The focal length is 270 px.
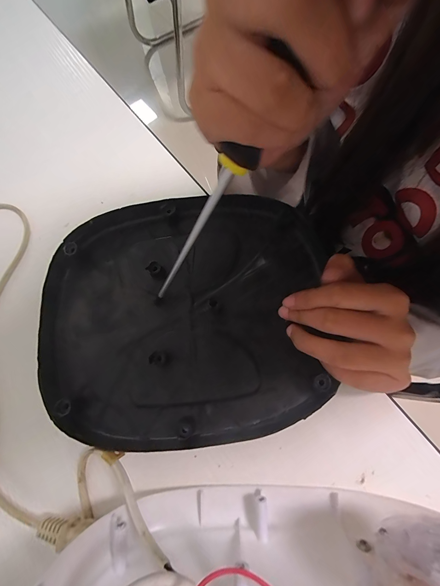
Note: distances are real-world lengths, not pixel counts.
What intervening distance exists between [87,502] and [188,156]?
63.46 inches

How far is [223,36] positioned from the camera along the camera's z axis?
0.101 metres

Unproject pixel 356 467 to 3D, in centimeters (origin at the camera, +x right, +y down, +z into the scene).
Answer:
(9.6, 12.2, 18.7)

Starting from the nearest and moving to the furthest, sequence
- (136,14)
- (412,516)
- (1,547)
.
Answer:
(412,516) < (1,547) < (136,14)

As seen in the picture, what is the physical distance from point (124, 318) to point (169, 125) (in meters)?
1.458

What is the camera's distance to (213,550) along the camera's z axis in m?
0.164

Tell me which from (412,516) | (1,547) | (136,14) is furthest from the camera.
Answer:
(136,14)

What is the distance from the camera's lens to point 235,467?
0.622 ft

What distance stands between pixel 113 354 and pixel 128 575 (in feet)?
0.424

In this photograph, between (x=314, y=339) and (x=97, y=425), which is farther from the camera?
(x=97, y=425)

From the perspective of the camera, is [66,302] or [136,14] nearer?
[66,302]

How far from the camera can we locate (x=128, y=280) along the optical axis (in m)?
0.227

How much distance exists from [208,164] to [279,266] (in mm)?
1558

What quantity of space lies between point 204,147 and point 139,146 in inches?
33.77

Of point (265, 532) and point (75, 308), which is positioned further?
point (75, 308)

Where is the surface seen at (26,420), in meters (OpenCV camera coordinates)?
(-0.146, 0.096, 0.202)

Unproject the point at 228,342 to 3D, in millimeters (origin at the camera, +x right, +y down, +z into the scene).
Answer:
(7, 39, 213)

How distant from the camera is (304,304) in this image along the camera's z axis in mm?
185

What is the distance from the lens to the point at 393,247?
252 mm

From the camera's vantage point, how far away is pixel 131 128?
2.494 feet

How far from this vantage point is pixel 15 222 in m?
0.250

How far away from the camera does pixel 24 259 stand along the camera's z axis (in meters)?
0.243

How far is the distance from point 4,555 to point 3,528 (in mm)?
16
